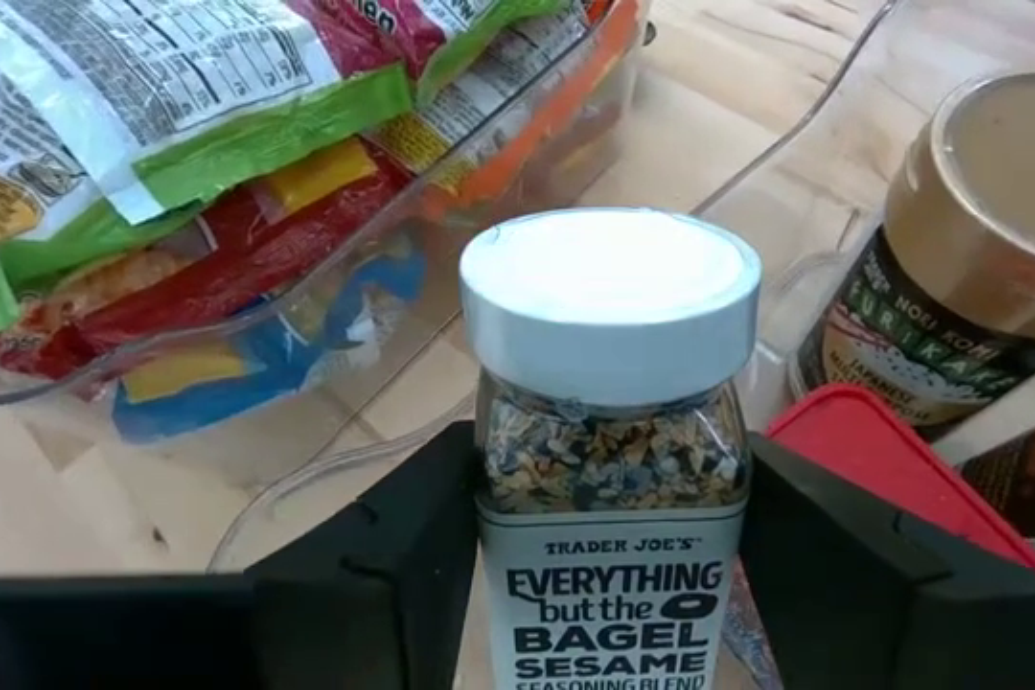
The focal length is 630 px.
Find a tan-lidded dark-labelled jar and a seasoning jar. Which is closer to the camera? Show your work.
Tan-lidded dark-labelled jar: at (1007, 265), depth ≈ 12.1 cm
Seasoning jar: at (612, 290), depth ≈ 8.3 cm
Comparison: 8.3 < 12.1
Closer: seasoning jar
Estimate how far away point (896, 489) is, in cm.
12.4
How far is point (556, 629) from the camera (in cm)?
9.6
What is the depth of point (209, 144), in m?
0.141
